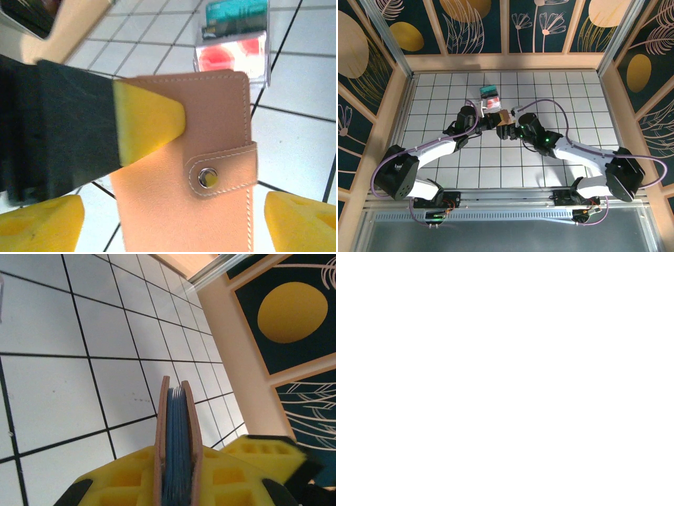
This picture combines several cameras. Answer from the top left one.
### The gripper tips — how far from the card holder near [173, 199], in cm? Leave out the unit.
1

